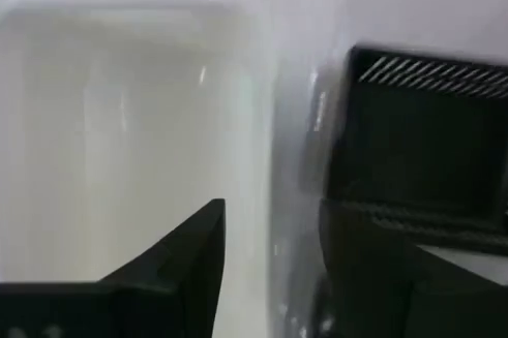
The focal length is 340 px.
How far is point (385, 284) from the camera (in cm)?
6.5
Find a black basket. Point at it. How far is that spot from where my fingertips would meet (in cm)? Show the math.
Where the fingertips would meet: pixel (274, 213), depth ≈ 11.0 cm
Black basket: pixel (450, 165), depth ≈ 25.4 cm
Ahead = object depth - fingertip depth = 25.4 - 11.0 = 14.4 cm
Right of the fingertips ≈ 14.9 cm
Down from the fingertips ≈ -1.1 cm
Distance = sqrt(ahead^2 + right^2 + down^2) = sqrt(14.4^2 + 14.9^2 + (-1.1)^2) = 20.8 cm
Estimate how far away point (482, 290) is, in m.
0.04
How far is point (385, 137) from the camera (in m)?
0.25
